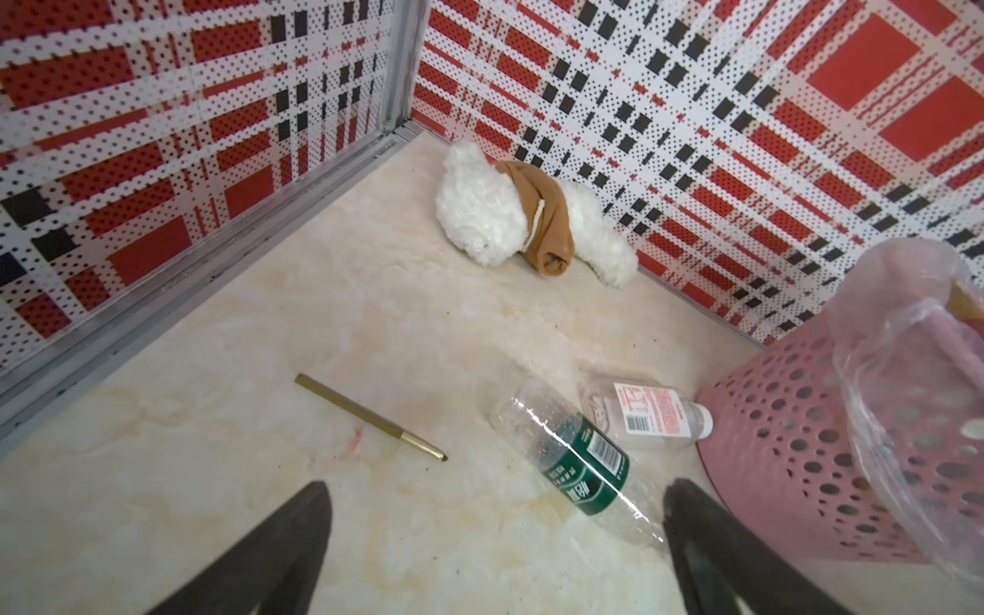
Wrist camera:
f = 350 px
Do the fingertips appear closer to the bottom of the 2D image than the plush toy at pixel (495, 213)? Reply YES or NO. YES
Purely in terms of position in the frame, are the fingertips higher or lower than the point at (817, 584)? Higher
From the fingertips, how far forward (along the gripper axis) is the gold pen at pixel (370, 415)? Approx. 16.3cm
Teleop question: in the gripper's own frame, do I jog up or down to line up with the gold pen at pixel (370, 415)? Down
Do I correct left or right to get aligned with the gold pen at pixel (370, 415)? Left
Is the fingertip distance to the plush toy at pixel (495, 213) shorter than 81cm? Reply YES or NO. YES
